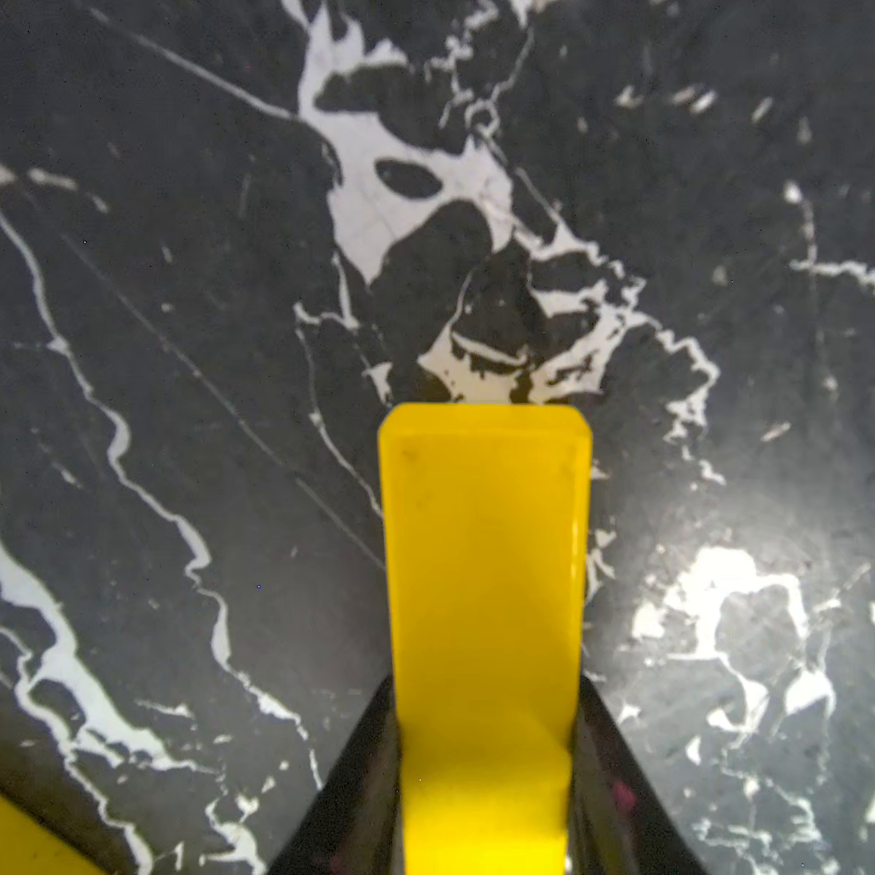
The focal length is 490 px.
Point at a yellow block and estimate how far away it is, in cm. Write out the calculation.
Position in the image: (485, 472)
Edge pixels: (392, 639), (580, 639)
Size in pixels = 580 − 392 = 188 px
Real size ≈ 2.8 cm
Depth = focal length × real size ÷ size in pixels = 490 × 2.8 ÷ 188 = 7.3 cm
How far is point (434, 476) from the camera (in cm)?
6.6
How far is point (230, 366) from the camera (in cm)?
8.0
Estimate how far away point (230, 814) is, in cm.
10.9
